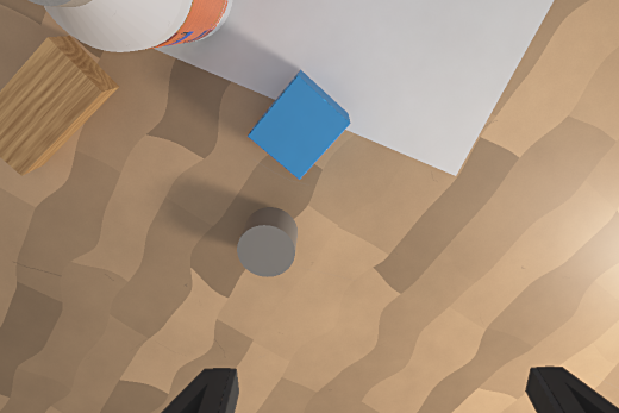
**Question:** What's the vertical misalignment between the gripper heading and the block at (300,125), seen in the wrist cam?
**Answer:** 0.3 centimeters up

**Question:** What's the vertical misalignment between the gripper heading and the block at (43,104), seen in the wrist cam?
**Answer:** 1.4 centimeters up

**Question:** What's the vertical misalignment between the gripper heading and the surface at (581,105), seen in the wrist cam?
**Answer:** 0.9 centimeters up

